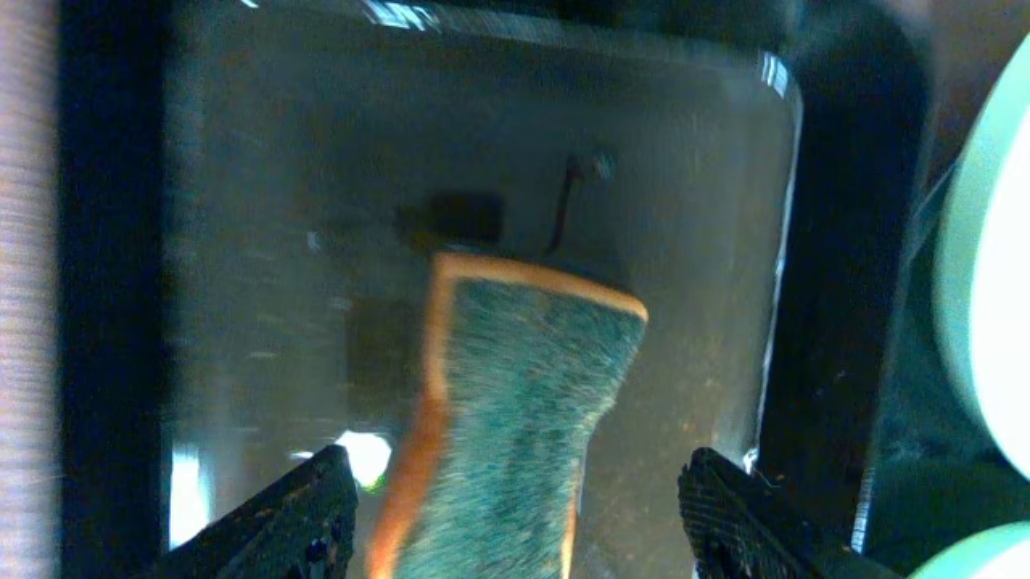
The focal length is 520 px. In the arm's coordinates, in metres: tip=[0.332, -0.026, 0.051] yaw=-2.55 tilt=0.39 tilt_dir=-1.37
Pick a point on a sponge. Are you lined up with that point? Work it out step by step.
Sponge: at (535, 332)
Where the gripper would land: (496, 415)
Gap right in the image ≈ 0.009 m
Gap up in the image ≈ 0.020 m
Image right, in the arm's axes = (cos(yaw), sin(yaw)) = (cos(-2.55), sin(-2.55)) = (-0.830, -0.558)
Image up, in the arm's axes = (-sin(yaw), cos(yaw)) = (0.558, -0.830)
Move = gap right * image right + gap up * image up = 0.009 * (-0.830, -0.558) + 0.020 * (0.558, -0.830) = (0.004, -0.022) m
Goal = tip + move = (0.332, -0.026) + (0.004, -0.022) = (0.336, -0.048) m
Distance to move = sqrt(0.004^2 + (-0.022)^2) = 0.022 m
Lined up (within 0.02 m)? 0.022 >= 0.02, so no
